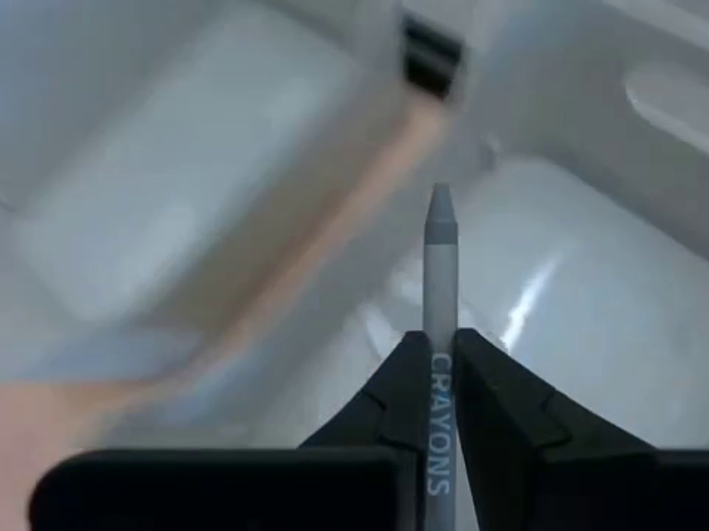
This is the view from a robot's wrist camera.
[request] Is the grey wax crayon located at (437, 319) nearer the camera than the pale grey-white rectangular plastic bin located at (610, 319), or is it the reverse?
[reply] the grey wax crayon
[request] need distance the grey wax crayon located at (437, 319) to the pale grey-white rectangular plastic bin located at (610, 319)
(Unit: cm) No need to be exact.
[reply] 11 centimetres
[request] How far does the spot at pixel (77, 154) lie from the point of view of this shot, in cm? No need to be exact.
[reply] 25 centimetres
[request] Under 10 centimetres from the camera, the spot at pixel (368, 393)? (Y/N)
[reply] Y
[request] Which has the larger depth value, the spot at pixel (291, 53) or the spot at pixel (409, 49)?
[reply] the spot at pixel (291, 53)
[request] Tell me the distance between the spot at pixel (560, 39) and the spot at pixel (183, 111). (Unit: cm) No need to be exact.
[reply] 19 centimetres
